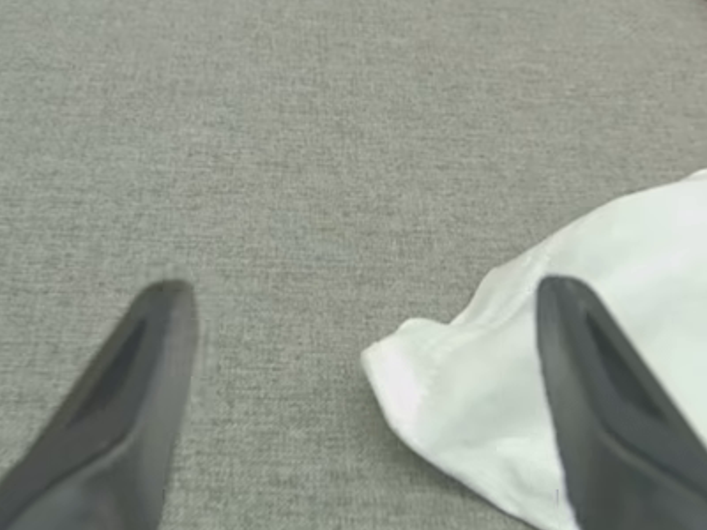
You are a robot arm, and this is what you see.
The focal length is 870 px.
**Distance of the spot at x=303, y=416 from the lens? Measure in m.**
0.198

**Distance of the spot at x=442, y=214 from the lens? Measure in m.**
0.248

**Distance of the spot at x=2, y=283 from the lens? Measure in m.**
0.216

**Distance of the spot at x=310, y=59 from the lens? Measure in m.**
0.302

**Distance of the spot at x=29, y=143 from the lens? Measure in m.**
0.255

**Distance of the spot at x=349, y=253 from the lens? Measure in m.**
0.234

